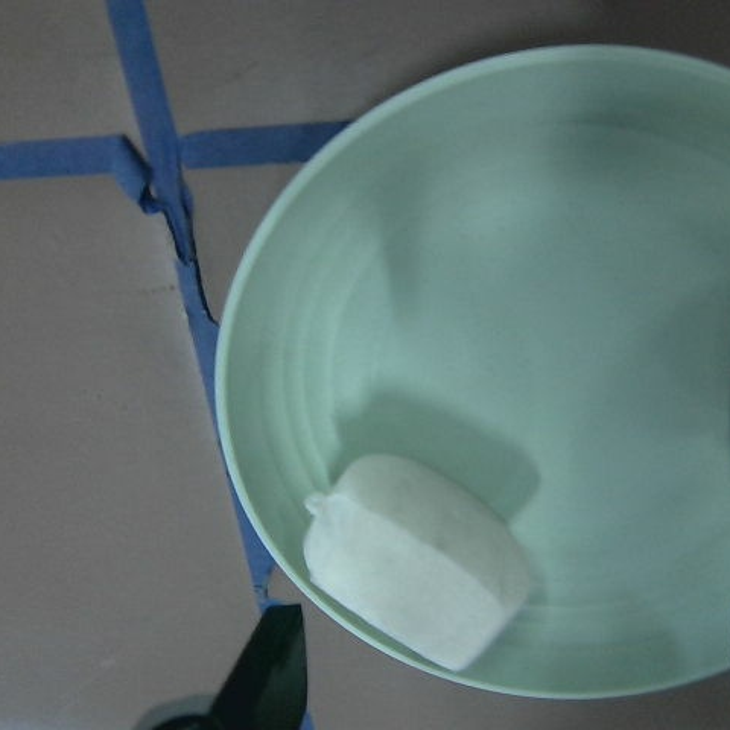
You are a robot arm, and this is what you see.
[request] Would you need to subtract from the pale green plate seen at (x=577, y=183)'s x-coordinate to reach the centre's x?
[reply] yes
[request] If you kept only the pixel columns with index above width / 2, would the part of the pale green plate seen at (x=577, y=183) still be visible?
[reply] yes
